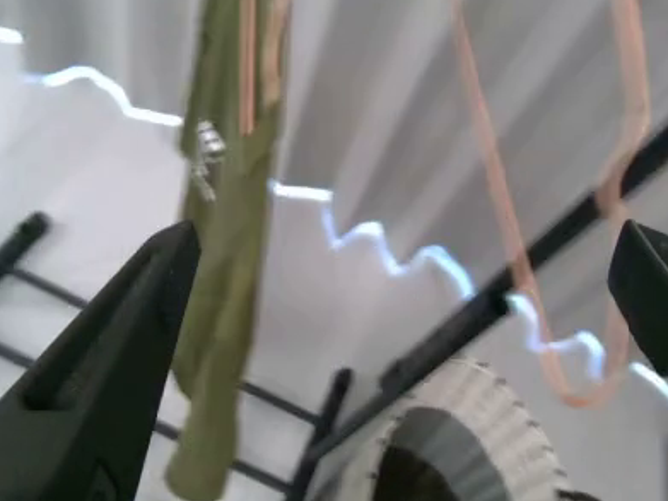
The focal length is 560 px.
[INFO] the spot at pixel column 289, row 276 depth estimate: 1304 millimetres
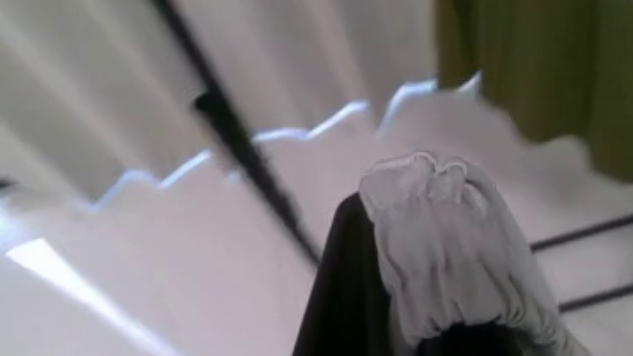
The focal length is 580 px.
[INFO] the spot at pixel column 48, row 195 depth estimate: 1679 millimetres
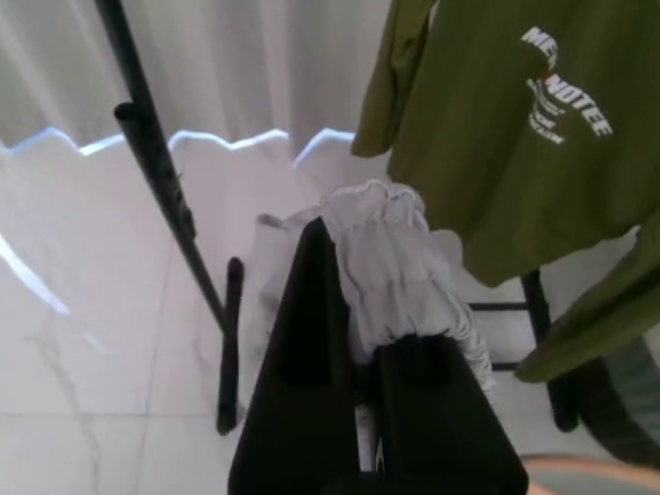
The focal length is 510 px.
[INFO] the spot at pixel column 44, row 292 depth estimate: 1184 millimetres
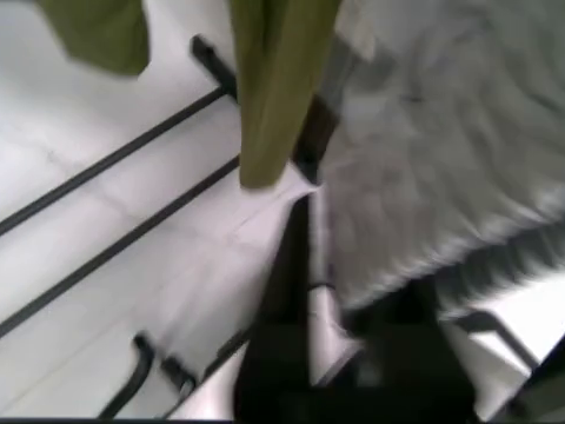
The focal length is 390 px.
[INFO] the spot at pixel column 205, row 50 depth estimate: 810 millimetres
